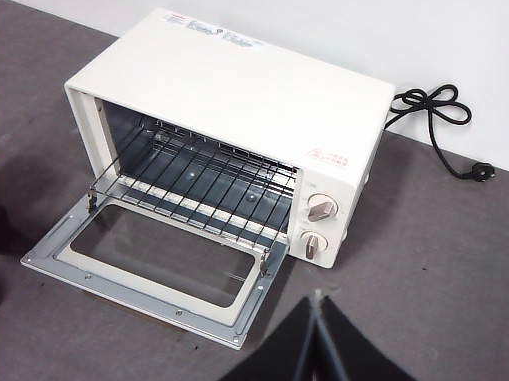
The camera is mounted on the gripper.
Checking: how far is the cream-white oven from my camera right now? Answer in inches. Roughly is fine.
20 inches
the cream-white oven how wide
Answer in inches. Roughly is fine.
14 inches
